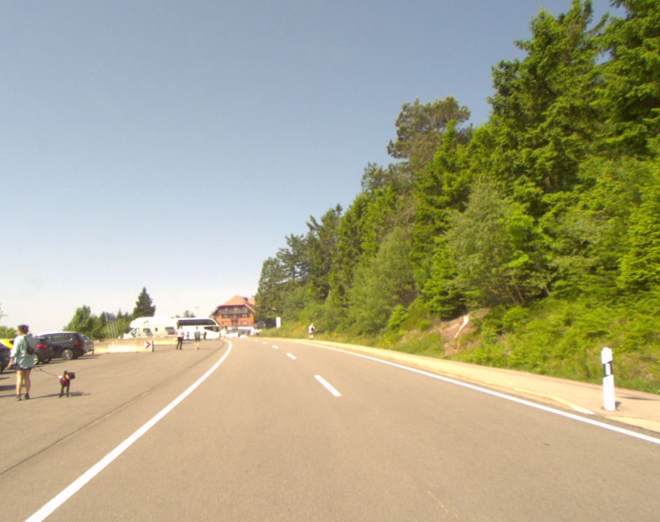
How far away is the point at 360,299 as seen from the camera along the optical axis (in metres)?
41.7

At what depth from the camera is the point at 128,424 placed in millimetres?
7713

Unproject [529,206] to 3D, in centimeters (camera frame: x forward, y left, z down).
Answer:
(1986, -738, -191)

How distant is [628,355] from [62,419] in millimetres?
13381

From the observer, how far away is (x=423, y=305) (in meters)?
32.6

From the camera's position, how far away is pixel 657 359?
11.9 meters

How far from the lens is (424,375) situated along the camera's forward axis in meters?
15.2

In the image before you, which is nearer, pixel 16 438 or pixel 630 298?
pixel 16 438

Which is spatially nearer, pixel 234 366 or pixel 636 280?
pixel 636 280

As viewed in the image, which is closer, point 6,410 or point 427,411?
point 427,411

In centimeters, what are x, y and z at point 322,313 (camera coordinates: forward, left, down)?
(5937, 126, 668)

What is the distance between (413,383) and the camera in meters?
13.1

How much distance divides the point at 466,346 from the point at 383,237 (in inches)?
778

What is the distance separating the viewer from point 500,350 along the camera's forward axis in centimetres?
1724

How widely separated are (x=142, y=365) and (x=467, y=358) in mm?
13749

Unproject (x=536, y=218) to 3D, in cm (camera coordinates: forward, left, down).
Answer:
(2242, -866, -164)

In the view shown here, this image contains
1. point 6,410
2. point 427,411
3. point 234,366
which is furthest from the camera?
point 234,366

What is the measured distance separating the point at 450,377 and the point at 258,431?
8377mm

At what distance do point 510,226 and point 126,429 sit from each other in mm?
16849

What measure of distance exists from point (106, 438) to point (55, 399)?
5472mm

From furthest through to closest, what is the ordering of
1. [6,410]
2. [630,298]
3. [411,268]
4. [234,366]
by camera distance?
[411,268] > [234,366] > [630,298] > [6,410]

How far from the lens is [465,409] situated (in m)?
9.21

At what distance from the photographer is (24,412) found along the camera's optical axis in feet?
30.0
